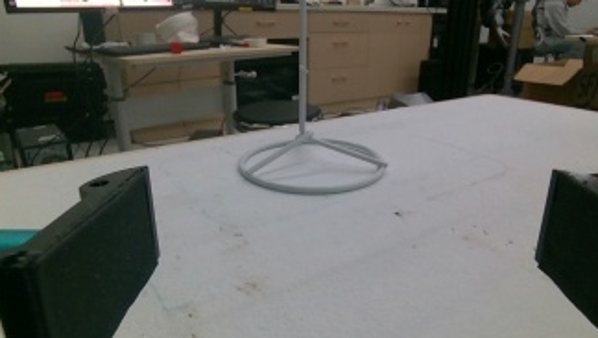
Q: what is distance of the spot at pixel (10,307) to the camera
Roughly is fine.
A: 6 cm.
Q: What's the extra depth of the spot at pixel (370,50) beyond the spot at pixel (432,109)? Roughly is fine.
A: 268 cm.
Q: From where this photo was taken, how far away is the spot at pixel (294,248)? Roughly is fine.
A: 25 cm.
Q: How much distance separates the camera from the spot at pixel (74,36)? Roughly is fine.
A: 267 cm.
Q: So how far away from us is the spot at pixel (275,120) in this picture? Roughly is fine.
A: 130 cm.
